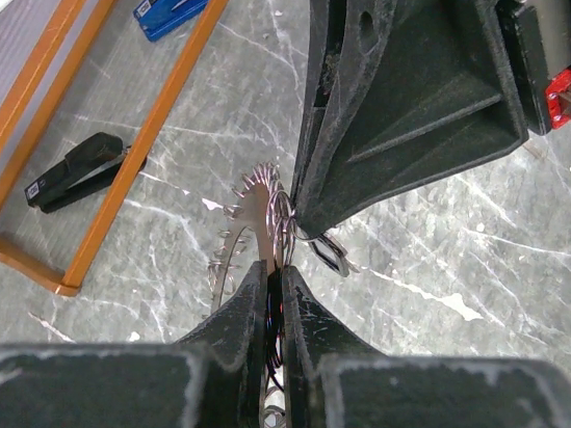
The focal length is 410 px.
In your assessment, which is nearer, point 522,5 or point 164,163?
point 522,5

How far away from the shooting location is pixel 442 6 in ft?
0.355

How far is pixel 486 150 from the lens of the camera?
13.2 centimetres

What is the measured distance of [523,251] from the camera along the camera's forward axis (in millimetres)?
398

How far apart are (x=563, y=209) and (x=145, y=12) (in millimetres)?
534

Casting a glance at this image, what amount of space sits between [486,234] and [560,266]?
0.234ft

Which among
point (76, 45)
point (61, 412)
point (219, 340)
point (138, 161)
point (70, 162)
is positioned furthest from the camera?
point (76, 45)

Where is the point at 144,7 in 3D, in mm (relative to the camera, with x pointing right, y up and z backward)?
(-182, 266, -524)

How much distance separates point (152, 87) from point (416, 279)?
0.412m

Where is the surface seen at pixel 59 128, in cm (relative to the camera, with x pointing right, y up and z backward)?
(-31.5, 12.0, -56.2)

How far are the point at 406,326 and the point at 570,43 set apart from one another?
0.344 m

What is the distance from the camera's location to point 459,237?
0.415 m

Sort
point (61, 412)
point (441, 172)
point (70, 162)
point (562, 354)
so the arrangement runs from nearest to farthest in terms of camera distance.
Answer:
point (61, 412) < point (441, 172) < point (562, 354) < point (70, 162)

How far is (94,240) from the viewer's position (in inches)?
19.35

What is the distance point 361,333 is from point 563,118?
1.089ft

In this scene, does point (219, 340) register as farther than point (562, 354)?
No

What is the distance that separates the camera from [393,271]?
42.1cm

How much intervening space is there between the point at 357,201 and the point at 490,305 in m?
0.314

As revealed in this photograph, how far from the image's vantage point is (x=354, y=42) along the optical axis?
10.6cm

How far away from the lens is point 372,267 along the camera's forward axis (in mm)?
427

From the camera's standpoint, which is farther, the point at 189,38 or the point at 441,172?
the point at 189,38

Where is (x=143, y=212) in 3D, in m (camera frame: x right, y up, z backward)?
(-0.178, 0.002, -0.505)

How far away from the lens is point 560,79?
11.0 centimetres
